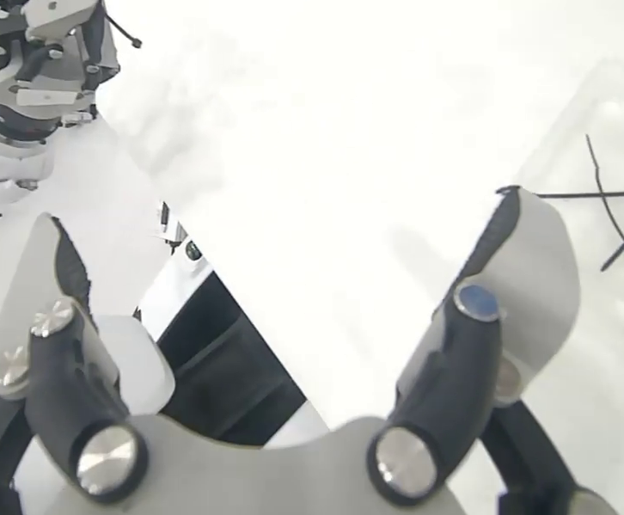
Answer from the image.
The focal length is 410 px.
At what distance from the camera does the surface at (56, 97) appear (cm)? 25 centimeters.
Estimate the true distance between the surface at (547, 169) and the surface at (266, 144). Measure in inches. 8 inches.
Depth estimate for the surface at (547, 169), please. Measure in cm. 23 centimeters.
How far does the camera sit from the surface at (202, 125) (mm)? 368 millimeters.
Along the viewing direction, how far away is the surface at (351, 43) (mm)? 286 millimeters.
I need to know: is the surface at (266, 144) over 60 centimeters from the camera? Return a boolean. False
